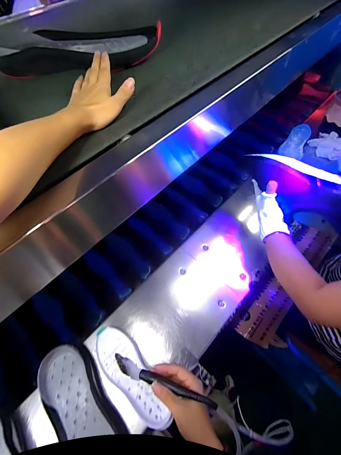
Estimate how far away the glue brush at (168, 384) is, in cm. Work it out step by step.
Edge pixels: (116, 362), (215, 410)
Actual size across the view ~ 16.9 cm
Apparent size = sqrt((215 - 116)**2 + (410 - 362)**2) = 110 px
Focal length ~ 210 px
Distance from the camera = focal length * actual size / apparent size = 210 * 16.9 / 110 = 32.3 cm
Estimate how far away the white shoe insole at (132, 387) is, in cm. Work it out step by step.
Edge pixels: (103, 327), (158, 430)
Actual size across the view ~ 24.7 cm
Apparent size = sqrt((158 - 103)**2 + (430 - 327)**2) = 117 px
Distance from the camera = focal length * actual size / apparent size = 210 * 24.7 / 117 = 44.3 cm
